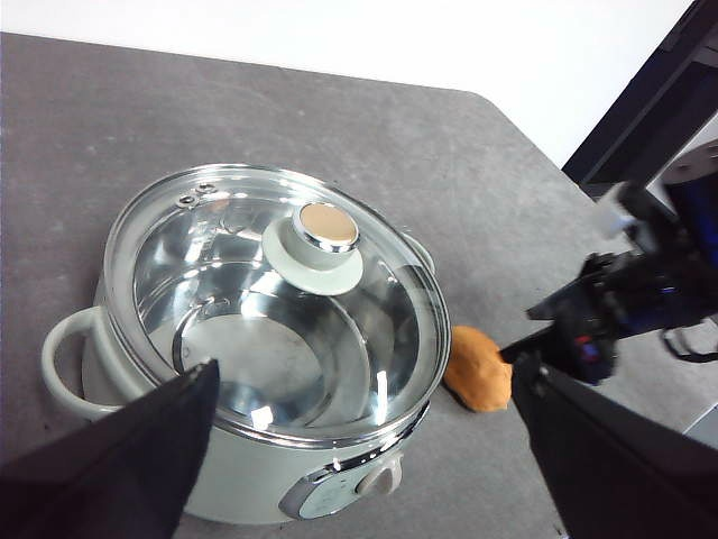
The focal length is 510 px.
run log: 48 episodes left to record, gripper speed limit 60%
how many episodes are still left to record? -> 48 episodes
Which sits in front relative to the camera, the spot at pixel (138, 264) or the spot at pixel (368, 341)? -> the spot at pixel (138, 264)
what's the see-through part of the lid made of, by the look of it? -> clear glass
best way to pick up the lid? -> grip the centre knob, lift straight up
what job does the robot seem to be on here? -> It looks like a cooking setup task, probably opening the pot to put the orange-brown item inside.
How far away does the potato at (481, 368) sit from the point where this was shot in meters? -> 0.489 m
